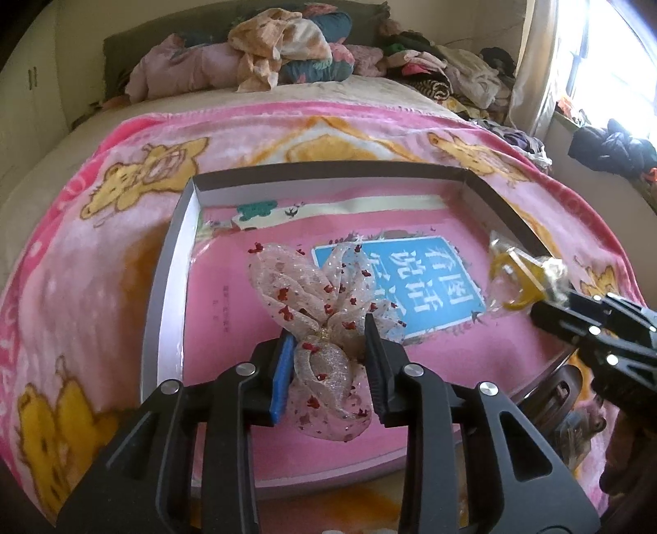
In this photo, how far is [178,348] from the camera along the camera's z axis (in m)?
0.123

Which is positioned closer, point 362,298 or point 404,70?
point 362,298

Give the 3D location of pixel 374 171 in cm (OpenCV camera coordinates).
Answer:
(4.7, -8.9, 24.0)

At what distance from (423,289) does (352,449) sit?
118 mm

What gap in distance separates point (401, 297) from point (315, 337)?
0.083 metres

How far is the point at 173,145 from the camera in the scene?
32.6cm

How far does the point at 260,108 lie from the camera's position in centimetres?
44.2

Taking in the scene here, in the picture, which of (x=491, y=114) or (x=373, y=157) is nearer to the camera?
(x=373, y=157)

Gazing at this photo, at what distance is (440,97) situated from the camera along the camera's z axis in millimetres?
1150

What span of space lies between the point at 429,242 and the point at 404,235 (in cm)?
2.3

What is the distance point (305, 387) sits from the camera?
9.3cm

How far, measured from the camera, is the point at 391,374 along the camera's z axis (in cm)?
7.7

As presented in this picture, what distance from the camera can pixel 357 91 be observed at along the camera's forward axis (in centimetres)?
75.2

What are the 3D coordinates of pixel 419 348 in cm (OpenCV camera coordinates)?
(5.7, 5.4, 14.3)

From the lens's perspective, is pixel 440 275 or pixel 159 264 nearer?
pixel 159 264

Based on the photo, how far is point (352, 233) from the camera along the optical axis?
8.15 inches

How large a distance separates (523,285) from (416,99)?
3.112ft
